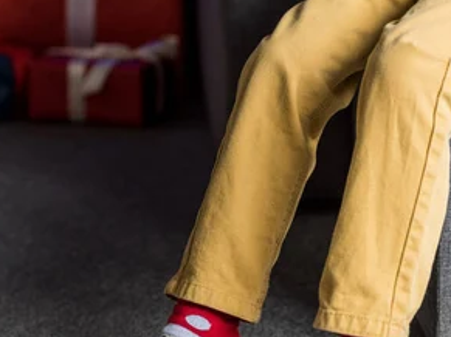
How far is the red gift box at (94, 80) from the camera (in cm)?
239.8
